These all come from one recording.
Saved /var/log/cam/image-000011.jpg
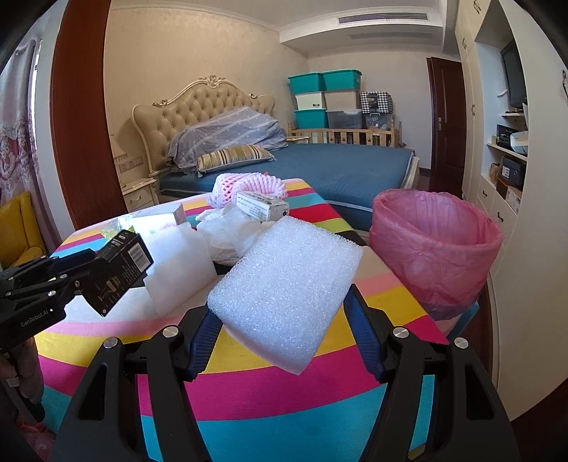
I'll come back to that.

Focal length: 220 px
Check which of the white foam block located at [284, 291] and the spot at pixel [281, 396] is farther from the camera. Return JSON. {"value": "spot at pixel [281, 396]"}
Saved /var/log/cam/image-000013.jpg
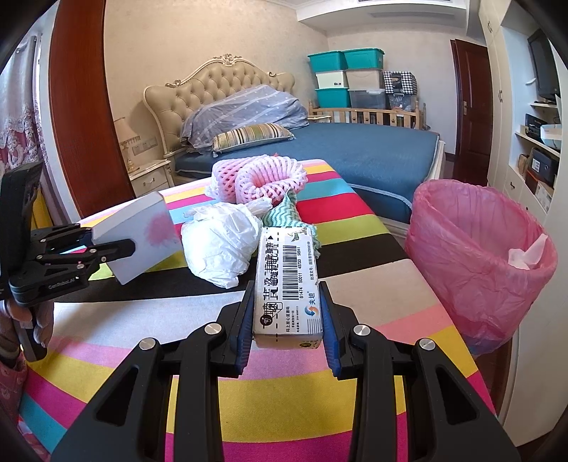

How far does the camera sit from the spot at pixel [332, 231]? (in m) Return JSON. {"value_m": 0.25}
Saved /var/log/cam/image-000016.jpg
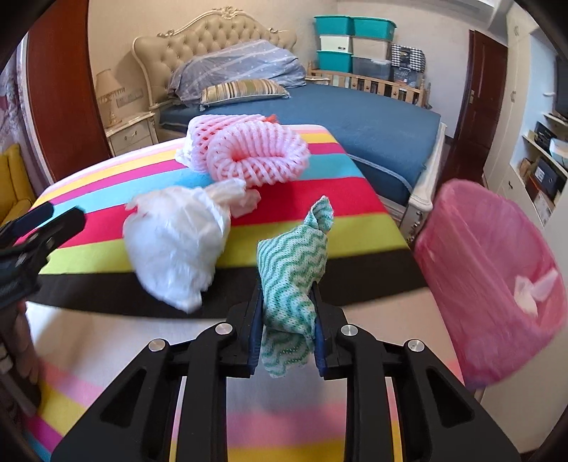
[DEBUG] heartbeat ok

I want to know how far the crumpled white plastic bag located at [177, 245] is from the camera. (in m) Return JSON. {"value_m": 0.12}
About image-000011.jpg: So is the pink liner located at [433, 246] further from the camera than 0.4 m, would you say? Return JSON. {"value": false}
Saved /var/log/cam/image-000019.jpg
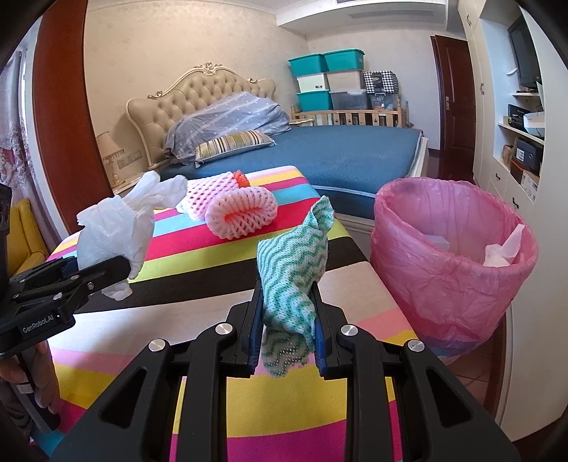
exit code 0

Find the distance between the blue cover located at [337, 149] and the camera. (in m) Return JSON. {"value_m": 1.09}
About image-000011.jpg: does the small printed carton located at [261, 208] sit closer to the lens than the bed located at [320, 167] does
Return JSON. {"value": true}
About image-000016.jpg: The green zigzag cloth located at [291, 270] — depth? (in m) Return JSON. {"value_m": 0.11}
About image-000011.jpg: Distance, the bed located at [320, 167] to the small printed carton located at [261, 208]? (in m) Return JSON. {"value_m": 1.06}
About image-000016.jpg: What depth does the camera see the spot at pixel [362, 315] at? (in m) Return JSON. {"value_m": 0.13}
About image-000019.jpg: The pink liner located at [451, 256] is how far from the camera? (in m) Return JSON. {"value_m": 0.14}
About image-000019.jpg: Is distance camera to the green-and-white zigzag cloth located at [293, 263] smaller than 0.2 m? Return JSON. {"value": true}
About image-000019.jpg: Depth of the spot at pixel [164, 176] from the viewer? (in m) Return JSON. {"value_m": 1.69}
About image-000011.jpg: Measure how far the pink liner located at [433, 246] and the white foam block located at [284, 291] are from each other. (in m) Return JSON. {"value_m": 0.21}
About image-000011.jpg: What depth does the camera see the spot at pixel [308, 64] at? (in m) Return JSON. {"value_m": 3.49}
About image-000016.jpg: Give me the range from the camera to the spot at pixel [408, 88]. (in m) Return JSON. {"value_m": 2.05}
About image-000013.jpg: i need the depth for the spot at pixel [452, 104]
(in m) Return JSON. {"value_m": 2.30}
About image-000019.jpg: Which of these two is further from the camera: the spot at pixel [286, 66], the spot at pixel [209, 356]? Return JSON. {"value": "spot at pixel [286, 66]"}
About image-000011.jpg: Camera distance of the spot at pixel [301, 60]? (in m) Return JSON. {"value_m": 3.34}
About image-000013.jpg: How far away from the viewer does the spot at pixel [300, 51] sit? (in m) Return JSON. {"value_m": 2.60}
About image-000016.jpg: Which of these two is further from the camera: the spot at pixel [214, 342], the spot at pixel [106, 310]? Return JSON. {"value": "spot at pixel [106, 310]"}
